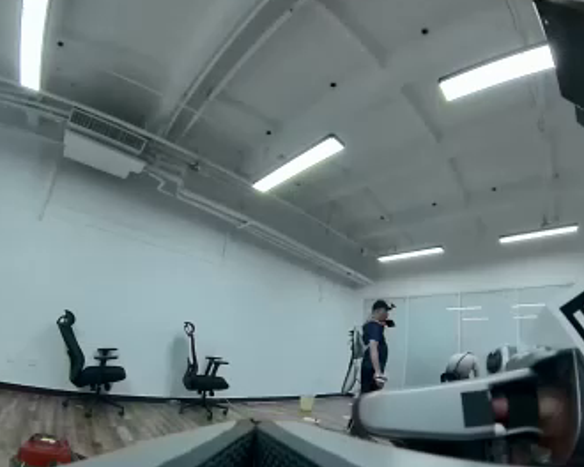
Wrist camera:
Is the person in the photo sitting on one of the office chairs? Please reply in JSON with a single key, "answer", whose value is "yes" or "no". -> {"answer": "no"}
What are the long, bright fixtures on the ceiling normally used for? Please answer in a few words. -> Lighting a room
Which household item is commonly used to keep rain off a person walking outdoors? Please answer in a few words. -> An umbrella
What's the distance to the spot at x=46, y=453 from the camera position, in feet? -> 1.9 feet
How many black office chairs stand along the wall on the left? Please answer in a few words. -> Two chairs
Tell me if point x=291, y=161 is beyond 6.5 feet from the camera. (yes/no) -> yes
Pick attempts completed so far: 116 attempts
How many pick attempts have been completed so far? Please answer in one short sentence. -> So far, 116 attempts have been completed.
Determine whether point x=330, y=283 is positioned at a distance of less than 30 feet from the camera. (yes/no) -> yes
